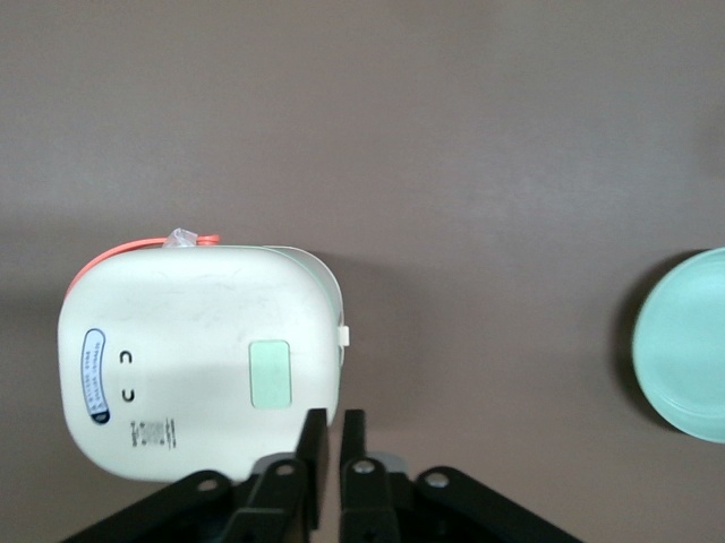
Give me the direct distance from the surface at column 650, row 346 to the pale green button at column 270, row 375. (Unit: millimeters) 387 mm
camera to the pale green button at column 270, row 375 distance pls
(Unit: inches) 11.0 in
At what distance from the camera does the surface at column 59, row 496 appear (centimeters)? 48.3 cm
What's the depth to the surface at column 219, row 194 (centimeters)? 45.7 cm
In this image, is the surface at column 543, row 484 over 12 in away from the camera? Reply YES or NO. YES
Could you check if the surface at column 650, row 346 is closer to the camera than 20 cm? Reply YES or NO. NO
